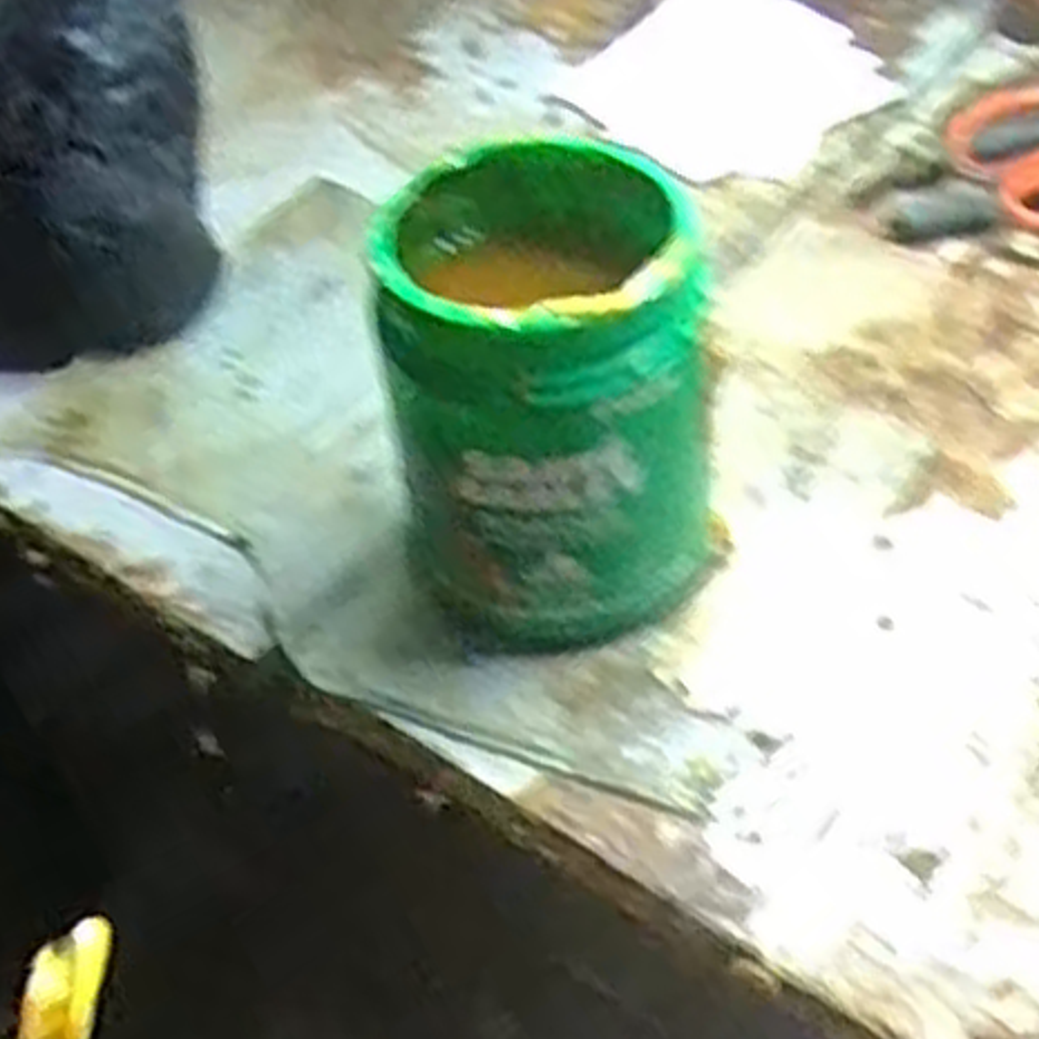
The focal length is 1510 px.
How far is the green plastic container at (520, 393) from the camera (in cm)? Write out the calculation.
Edge pixels: (534, 137), (547, 652)
Physical size ≈ 15.5 cm
Size in the image = sqrt((547 - 534)^2 + (652 - 137)^2) = 515 px
Depth = focal length * physical size / size in the image = 1510 * 15.5 / 515 = 45.4 cm
